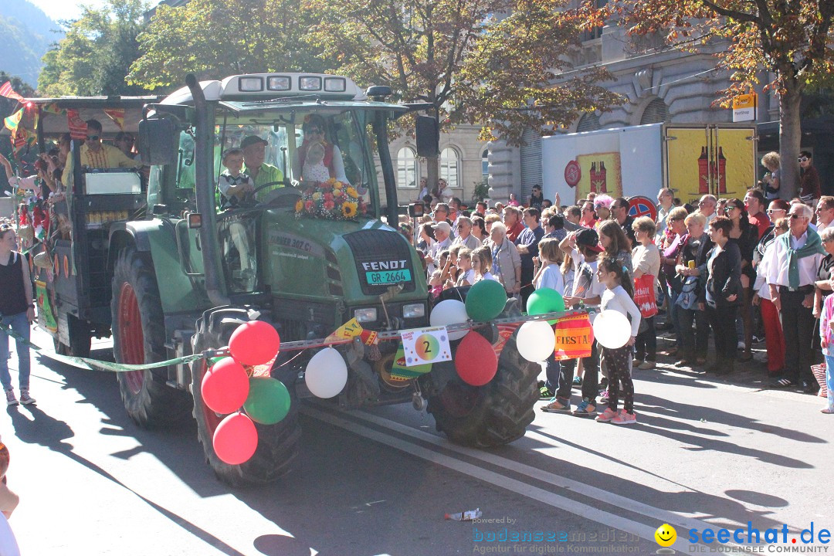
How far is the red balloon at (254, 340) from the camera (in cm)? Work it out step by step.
Edges: (228, 343), (280, 343)
Actual span ≈ 31.2 cm
Apparent span = 280 - 228 = 52 px
Focal length ≈ 890 px
Depth = focal length · actual span / apparent span = 890 · 31.2 / 52 = 534.0 cm
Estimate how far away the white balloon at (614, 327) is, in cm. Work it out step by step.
Edges: (593, 329), (631, 329)
Actual span ≈ 28.8 cm
Apparent span = 631 - 593 = 38 px
Depth = focal length · actual span / apparent span = 890 · 28.8 / 38 = 674.5 cm
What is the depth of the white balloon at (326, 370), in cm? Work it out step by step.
Edges: (326, 347), (326, 399)
Actual span ≈ 33.4 cm
Apparent span = 399 - 347 = 52 px
Depth = focal length · actual span / apparent span = 890 · 33.4 / 52 = 571.7 cm
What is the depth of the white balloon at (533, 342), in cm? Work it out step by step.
Edges: (537, 320), (538, 363)
Actual span ≈ 31.1 cm
Apparent span = √((538 - 537)² + (363 - 320)²) = 43 px
Depth = focal length · actual span / apparent span = 890 · 31.1 / 43 = 643.7 cm
